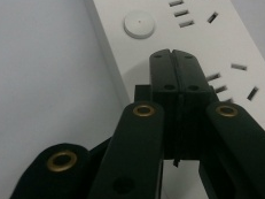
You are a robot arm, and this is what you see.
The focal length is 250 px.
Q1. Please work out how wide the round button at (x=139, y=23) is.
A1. 1.5 centimetres.

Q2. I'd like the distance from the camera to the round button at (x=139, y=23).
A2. 11.6 centimetres.

